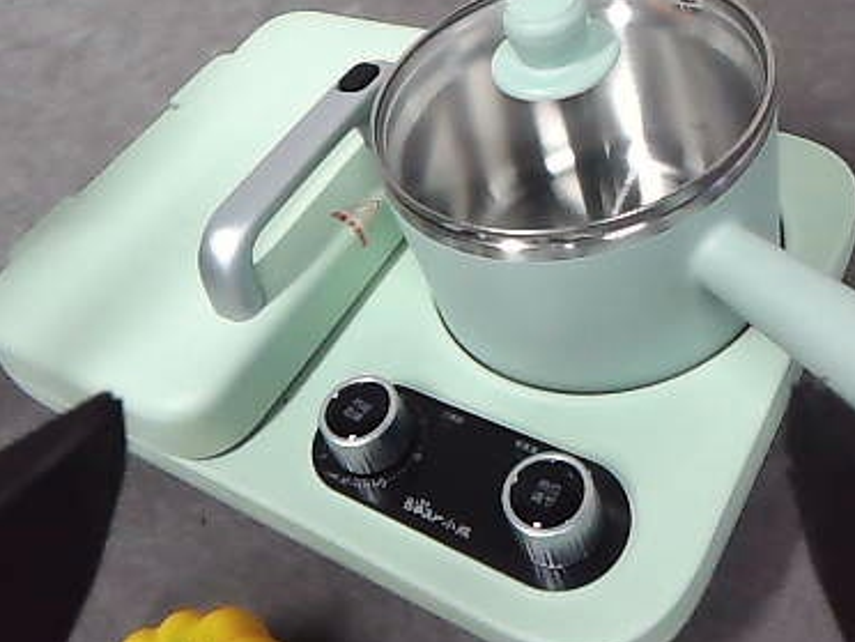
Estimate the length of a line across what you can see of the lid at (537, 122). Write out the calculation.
Physical size ~ 15.2 cm
Edge pixels: (384, 170), (771, 51)
Apparent size = sqrt((771 - 384)**2 + (170 - 51)**2) = 405 px
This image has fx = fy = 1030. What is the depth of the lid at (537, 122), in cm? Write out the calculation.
Distance = focal length * physical size / apparent size = 1030 * 15.2 / 405 = 38.7 cm
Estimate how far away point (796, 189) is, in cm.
44.6
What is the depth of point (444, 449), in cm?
39.7
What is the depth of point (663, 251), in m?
0.349
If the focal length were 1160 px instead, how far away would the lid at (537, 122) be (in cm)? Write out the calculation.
Distance = focal length * physical size / apparent size = 1160 * 15.2 / 405 = 43.5 cm
